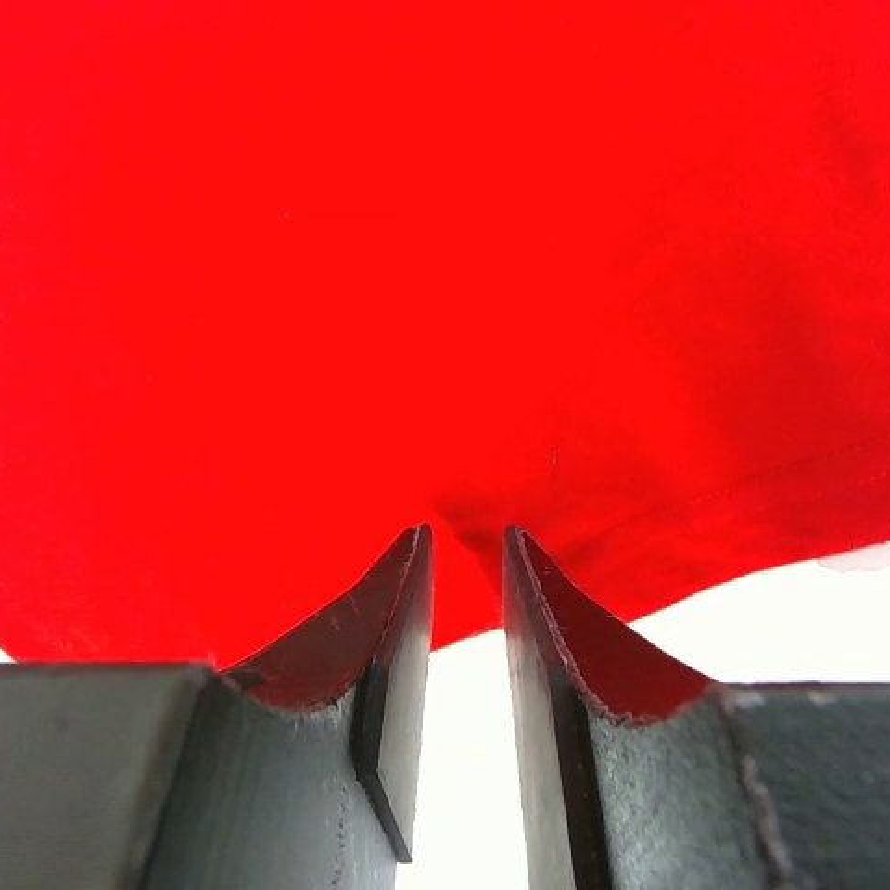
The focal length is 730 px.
Am I, at my fingertips, closer than 0.1 m to the red shirt at (419,221)? Format: JSON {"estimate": true}
